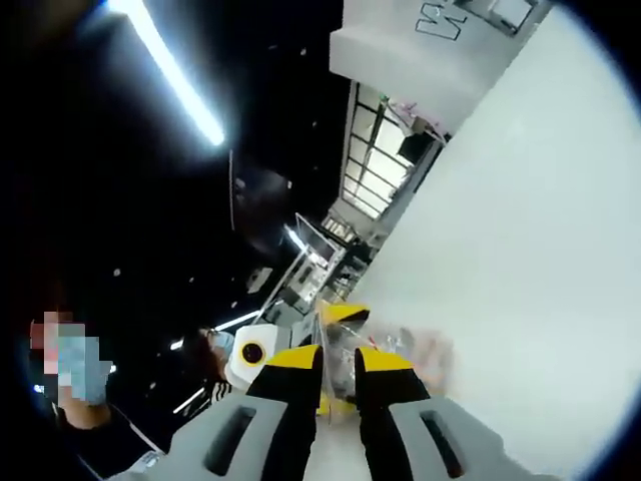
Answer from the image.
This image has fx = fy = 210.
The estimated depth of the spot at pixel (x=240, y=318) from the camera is 4.91 m.
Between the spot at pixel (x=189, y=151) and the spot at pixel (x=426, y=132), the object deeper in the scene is the spot at pixel (x=426, y=132).
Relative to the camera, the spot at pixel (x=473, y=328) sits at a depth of 0.13 m.
